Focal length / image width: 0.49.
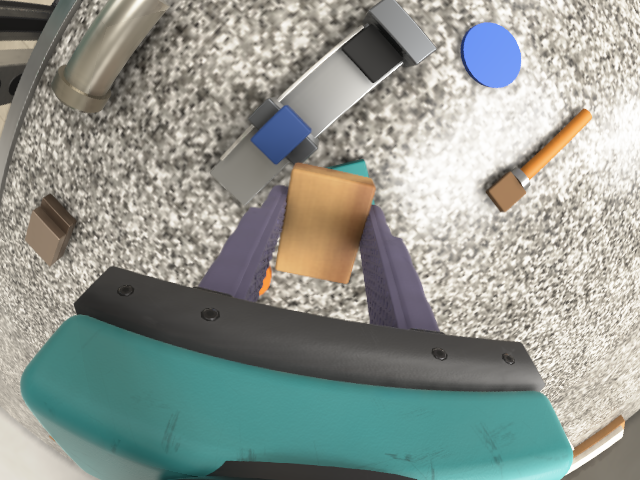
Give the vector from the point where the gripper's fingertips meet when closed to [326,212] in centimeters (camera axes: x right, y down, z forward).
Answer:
(0.1, 0.2, -2.1)

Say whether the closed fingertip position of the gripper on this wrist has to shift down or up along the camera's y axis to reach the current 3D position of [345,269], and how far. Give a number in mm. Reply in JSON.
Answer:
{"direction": "down", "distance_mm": 38}

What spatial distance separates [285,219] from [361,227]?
0.152ft

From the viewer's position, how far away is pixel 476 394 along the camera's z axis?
2.46 inches

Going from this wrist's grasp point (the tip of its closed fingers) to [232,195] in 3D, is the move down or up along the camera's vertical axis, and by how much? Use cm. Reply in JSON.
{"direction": "up", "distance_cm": 2.8}

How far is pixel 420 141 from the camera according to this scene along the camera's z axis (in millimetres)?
290

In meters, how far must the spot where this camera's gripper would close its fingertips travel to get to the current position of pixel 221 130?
0.156

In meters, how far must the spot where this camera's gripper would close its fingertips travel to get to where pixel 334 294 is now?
0.187

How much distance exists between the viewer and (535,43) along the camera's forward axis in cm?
23.2

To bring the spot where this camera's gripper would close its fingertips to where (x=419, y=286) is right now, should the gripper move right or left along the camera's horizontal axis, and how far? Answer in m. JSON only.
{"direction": "right", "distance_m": 0.037}

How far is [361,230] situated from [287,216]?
0.150 ft

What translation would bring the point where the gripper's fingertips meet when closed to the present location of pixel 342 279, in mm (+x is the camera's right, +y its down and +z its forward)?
(12, 45, 0)

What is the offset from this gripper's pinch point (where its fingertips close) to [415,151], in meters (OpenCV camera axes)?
(0.092, -0.069, 0.088)

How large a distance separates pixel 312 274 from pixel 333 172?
0.222 ft

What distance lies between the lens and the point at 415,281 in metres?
0.126

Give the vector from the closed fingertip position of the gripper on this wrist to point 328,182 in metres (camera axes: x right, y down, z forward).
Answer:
(0.002, -0.014, -0.029)

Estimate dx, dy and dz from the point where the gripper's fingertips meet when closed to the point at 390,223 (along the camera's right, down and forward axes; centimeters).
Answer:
(7.2, 0.1, 12.3)

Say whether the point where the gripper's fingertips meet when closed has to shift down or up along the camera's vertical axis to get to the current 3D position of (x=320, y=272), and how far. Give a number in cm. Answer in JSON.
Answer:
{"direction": "down", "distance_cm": 4.0}

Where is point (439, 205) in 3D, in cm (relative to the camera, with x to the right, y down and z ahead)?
(12.8, -3.7, 32.0)

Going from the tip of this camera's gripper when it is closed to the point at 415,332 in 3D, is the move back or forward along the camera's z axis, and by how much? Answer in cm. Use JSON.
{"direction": "back", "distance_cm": 12.7}
